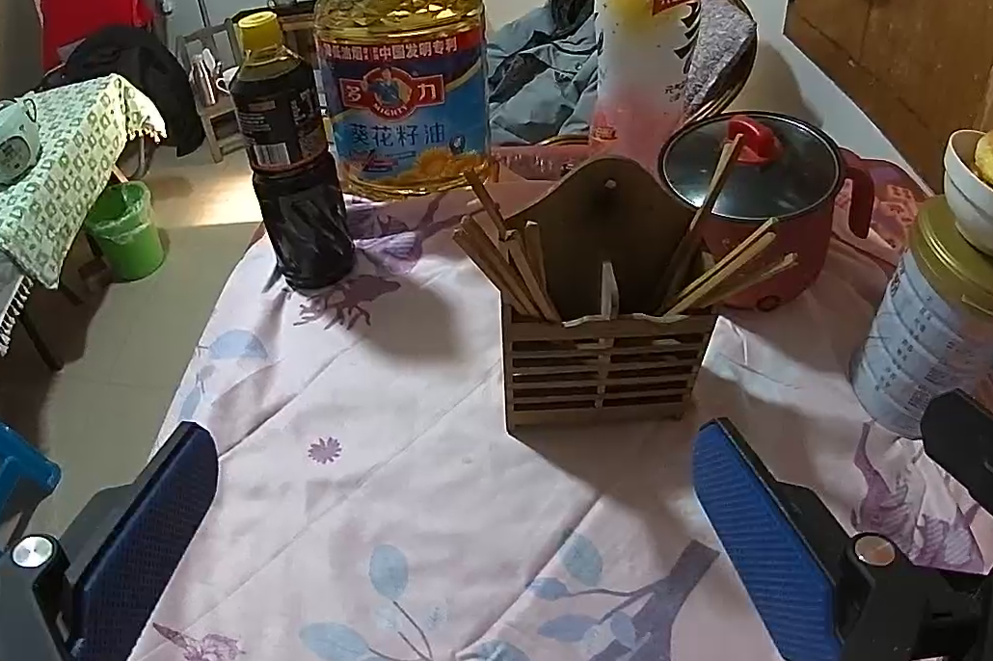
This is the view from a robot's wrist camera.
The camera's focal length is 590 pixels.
A gripper closing on the dark sauce bottle at (x=291, y=173) needs an opening of about 2.8 inches.
Of the two, the green bucket and the pale drink bottle at (x=648, y=38), the one nearest the camera is the pale drink bottle.
Depth comparison of the dark sauce bottle at (x=291, y=173) and the slatted wooden utensil holder: the farther is the dark sauce bottle.
